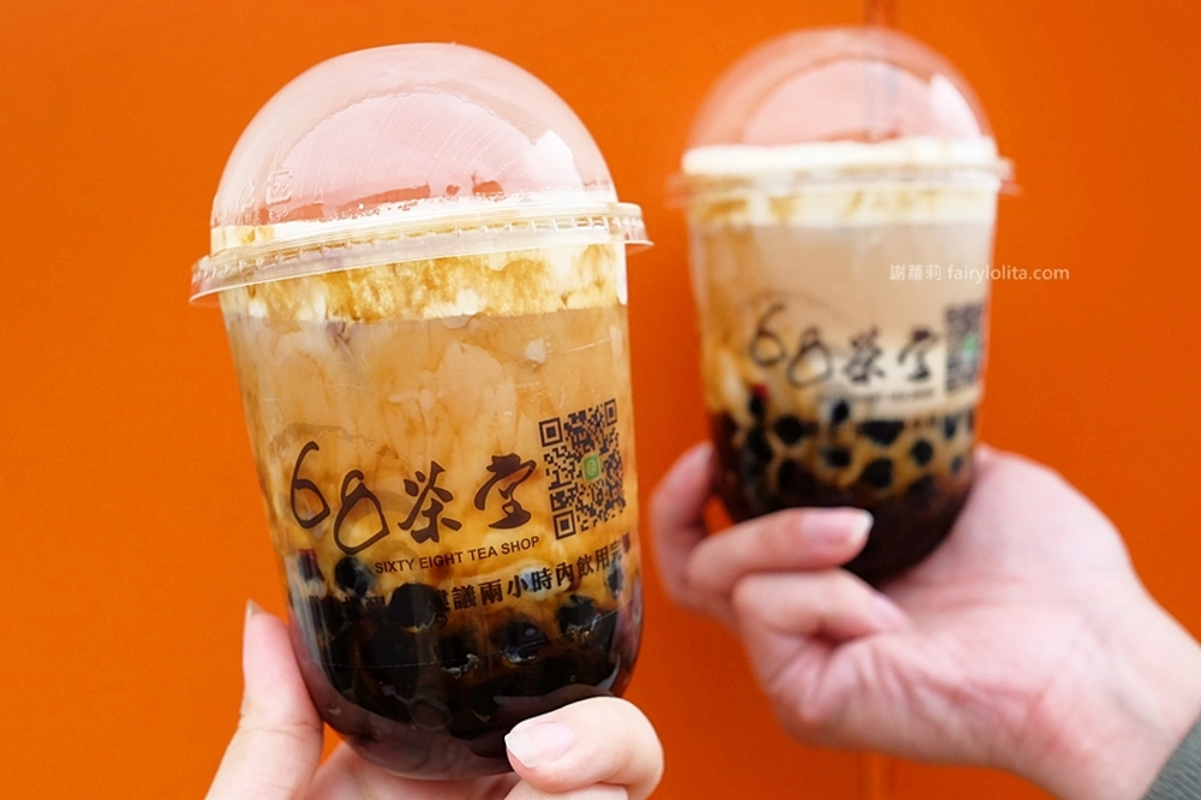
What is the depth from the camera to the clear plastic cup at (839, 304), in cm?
34.4
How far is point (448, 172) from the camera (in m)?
0.232
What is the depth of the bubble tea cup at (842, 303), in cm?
34.4
